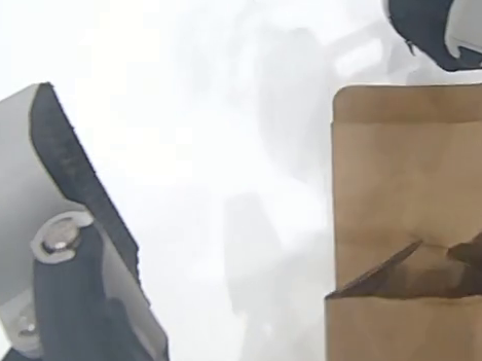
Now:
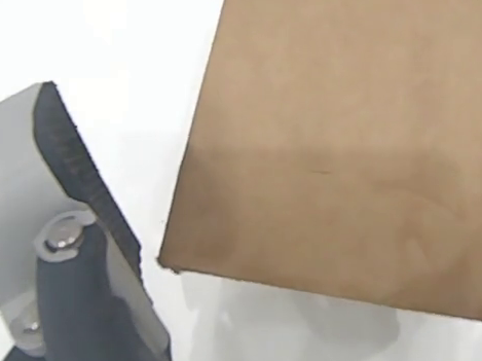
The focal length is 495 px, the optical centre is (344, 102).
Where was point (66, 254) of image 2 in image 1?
on the gripper
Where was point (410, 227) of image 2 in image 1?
out of view
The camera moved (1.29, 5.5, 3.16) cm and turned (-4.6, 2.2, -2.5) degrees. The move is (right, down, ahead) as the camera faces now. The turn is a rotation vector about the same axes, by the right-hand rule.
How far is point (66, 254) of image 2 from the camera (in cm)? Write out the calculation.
Match in image 1: it moves with the camera, so can't triangulate
Depth by eye ≈ 7.2 cm
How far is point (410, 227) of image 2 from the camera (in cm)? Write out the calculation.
Match in image 1: out of view, so can't triangulate
Depth by eye ≈ 10.6 cm
